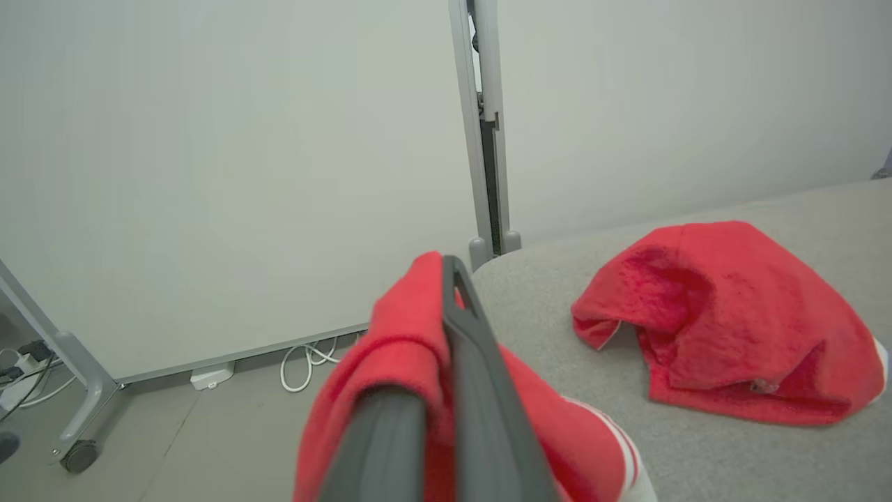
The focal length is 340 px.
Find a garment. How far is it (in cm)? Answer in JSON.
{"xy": [763, 353], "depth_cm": 20.6}
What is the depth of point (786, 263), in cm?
22.3
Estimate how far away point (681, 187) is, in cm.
77.9
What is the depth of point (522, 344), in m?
0.339
